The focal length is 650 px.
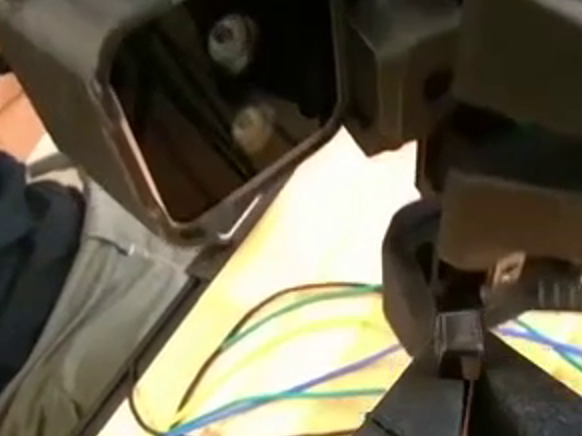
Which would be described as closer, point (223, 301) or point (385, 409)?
point (385, 409)

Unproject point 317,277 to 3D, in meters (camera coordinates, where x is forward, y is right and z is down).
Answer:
(0.331, 0.014, 0.030)

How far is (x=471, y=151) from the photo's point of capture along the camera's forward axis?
98mm

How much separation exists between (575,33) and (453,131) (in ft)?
0.101

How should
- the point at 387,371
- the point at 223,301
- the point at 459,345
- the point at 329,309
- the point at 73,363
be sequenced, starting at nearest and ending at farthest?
the point at 459,345 → the point at 387,371 → the point at 329,309 → the point at 223,301 → the point at 73,363

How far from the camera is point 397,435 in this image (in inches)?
2.62

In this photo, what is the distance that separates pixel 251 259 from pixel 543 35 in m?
0.305

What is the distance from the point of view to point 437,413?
0.233 feet

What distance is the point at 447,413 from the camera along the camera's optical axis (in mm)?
71

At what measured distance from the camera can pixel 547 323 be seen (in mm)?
234

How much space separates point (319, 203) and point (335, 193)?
1.1 centimetres

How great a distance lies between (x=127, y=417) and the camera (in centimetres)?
34.2

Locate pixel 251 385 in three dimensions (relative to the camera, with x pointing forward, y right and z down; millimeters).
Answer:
(306, -17, 78)

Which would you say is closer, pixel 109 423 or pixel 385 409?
pixel 385 409

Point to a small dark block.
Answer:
(457, 329)

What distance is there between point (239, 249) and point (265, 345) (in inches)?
3.14

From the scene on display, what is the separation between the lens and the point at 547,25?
2.91 inches

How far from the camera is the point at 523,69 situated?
0.080 m
